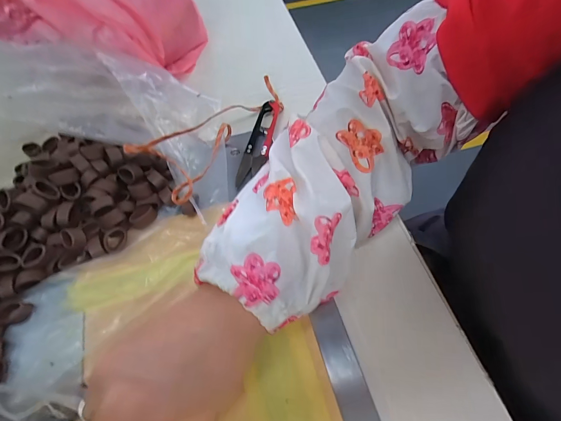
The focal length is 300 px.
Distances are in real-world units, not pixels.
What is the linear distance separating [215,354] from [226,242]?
5.8 centimetres

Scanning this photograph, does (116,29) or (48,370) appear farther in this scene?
(116,29)

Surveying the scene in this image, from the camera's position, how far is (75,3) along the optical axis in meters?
0.269

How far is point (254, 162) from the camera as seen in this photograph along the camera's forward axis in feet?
0.921

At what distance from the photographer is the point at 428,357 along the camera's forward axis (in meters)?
0.204

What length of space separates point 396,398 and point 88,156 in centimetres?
29.3

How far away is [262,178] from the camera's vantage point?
0.718ft

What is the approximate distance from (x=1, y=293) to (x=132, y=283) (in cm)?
9.1

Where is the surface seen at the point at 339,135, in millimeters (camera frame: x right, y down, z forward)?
(39, -50, 201)

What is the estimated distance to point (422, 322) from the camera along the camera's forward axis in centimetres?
21.8

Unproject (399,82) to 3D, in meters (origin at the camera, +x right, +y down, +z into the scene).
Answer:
(0.077, -0.083, 0.195)

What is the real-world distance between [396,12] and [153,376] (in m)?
2.680

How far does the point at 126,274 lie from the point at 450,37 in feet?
0.882

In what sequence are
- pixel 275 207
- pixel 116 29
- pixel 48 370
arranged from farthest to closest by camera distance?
1. pixel 116 29
2. pixel 48 370
3. pixel 275 207

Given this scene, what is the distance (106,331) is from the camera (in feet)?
0.688

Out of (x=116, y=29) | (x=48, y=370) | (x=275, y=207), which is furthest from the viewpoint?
(x=116, y=29)

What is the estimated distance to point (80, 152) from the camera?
0.833 feet

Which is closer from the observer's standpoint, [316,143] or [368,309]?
[316,143]

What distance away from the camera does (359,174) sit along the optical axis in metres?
0.203

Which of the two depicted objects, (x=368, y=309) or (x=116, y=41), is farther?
(x=116, y=41)

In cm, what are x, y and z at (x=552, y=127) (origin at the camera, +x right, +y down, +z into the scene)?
(14.1, -4.3, 15.7)

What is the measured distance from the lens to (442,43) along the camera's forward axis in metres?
0.175

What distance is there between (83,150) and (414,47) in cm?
26.3
